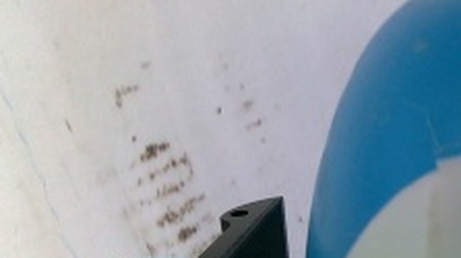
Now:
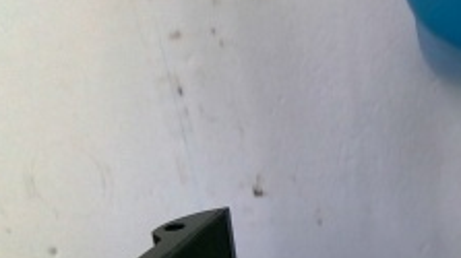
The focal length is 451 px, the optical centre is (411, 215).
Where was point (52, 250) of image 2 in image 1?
out of view
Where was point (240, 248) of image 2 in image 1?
out of view
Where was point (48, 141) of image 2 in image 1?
out of view
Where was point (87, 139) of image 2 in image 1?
out of view
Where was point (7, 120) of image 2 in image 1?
out of view
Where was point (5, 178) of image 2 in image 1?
out of view
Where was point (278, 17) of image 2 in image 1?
out of view
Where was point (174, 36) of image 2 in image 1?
out of view
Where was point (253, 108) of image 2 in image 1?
out of view
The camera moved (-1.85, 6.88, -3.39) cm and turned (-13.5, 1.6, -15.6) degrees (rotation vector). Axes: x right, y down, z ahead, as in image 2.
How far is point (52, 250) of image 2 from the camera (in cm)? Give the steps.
In image 1: out of view, so can't triangulate
Depth by eye ≈ 30.2 cm
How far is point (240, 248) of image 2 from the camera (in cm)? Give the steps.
In image 1: out of view, so can't triangulate
Depth by eye ≈ 29.5 cm
